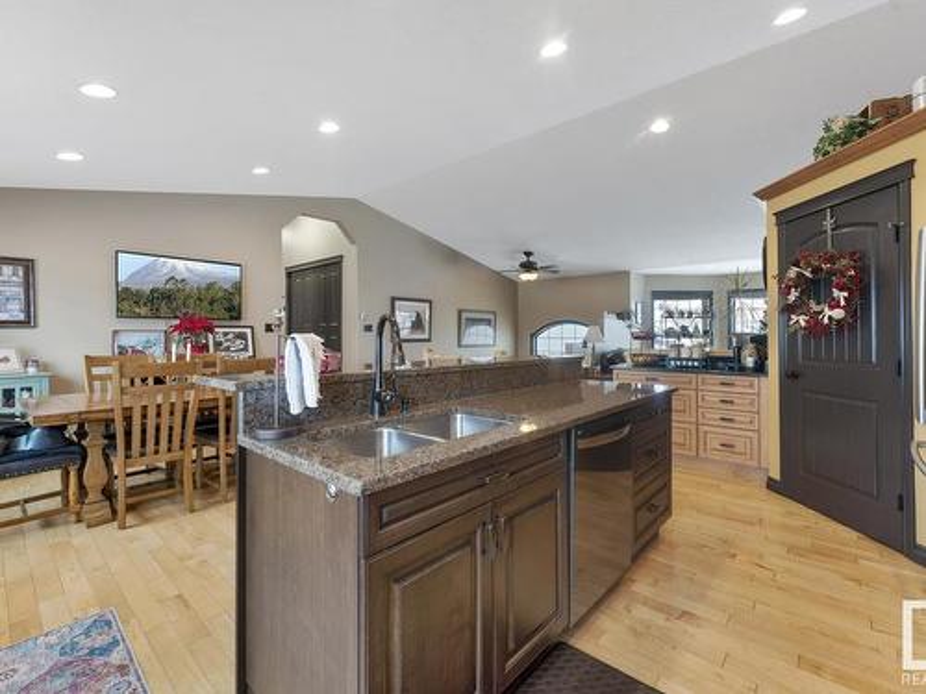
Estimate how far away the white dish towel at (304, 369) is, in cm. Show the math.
Endpoints: (298, 333), (298, 415)
Actual span ≈ 26.0 cm
Apparent span = 415 − 333 = 82 px
Focal length ≈ 480 px
Distance = focal length × actual span ÷ apparent span = 480 × 26.0 ÷ 82 = 152.2 cm
